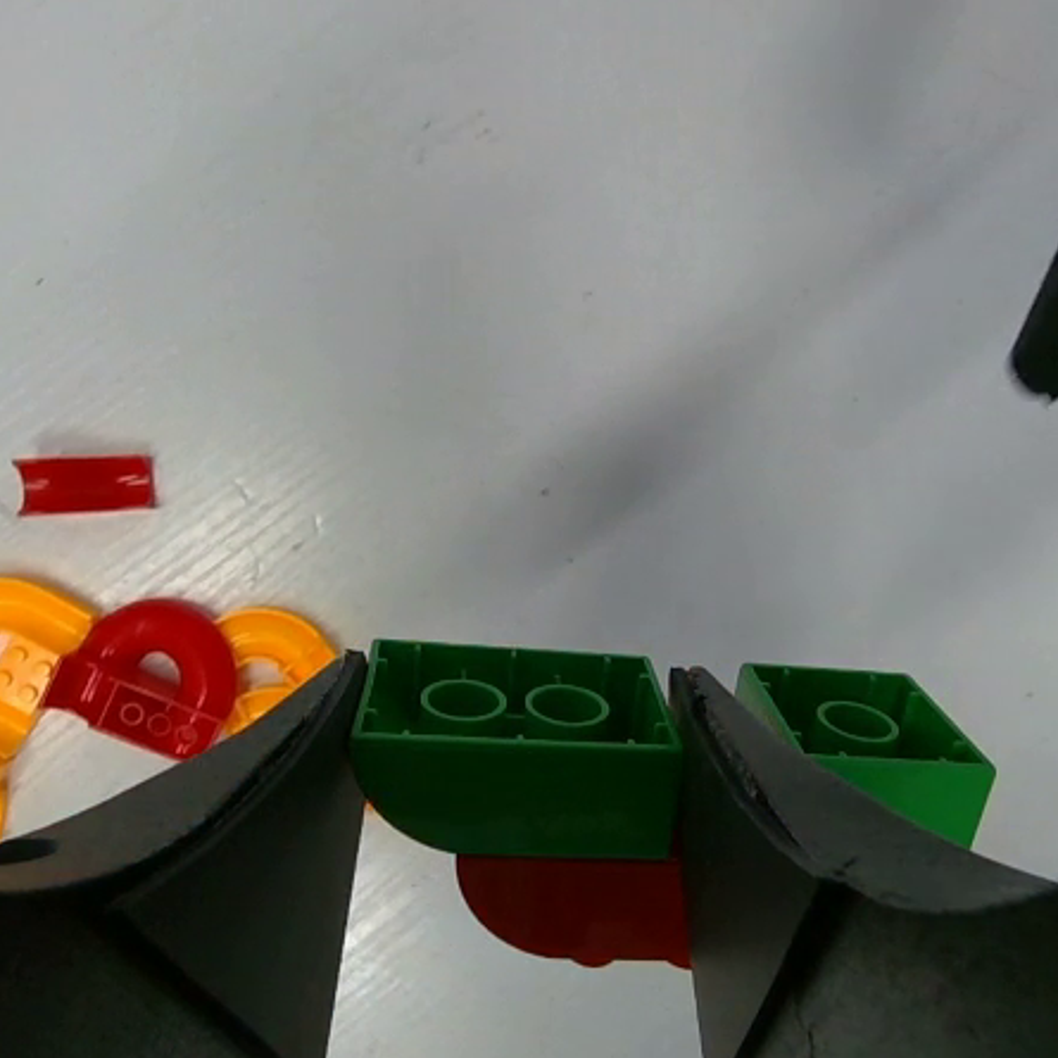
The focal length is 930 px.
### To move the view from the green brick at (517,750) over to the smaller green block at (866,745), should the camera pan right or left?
Right.

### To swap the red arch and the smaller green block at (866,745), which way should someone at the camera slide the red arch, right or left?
Right.

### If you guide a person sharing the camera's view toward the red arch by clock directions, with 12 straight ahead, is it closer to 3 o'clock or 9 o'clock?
9 o'clock.

